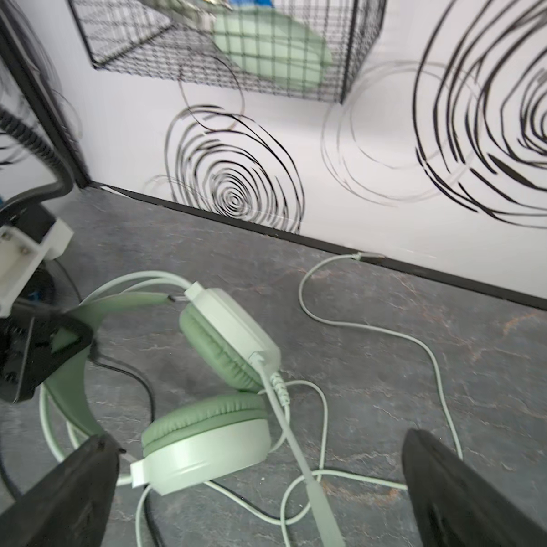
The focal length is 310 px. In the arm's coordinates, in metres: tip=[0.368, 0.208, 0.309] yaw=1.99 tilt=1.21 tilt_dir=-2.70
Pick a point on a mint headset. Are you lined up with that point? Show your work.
Mint headset: pixel (209, 439)
Going straight down, the gripper lands at: (278, 533)
Offset right in the image: about -0.040 m
Offset up in the image: about 0.034 m
Image right, in the arm's axes = (cos(yaw), sin(yaw)) = (cos(1.99), sin(1.99)) = (-0.407, 0.913)
Image up, in the arm's axes = (-sin(yaw), cos(yaw)) = (-0.913, -0.407)
Move = offset right * image right + offset up * image up = -0.040 * (-0.407, 0.913) + 0.034 * (-0.913, -0.407) = (-0.015, -0.050) m
New position = tip + move = (0.368, 0.208) + (-0.015, -0.050) = (0.353, 0.158) m
Distance to move = sqrt((-0.015)^2 + (-0.050)^2) = 0.052 m
Lined up (within 0.02 m)? 0.052 >= 0.02, so no
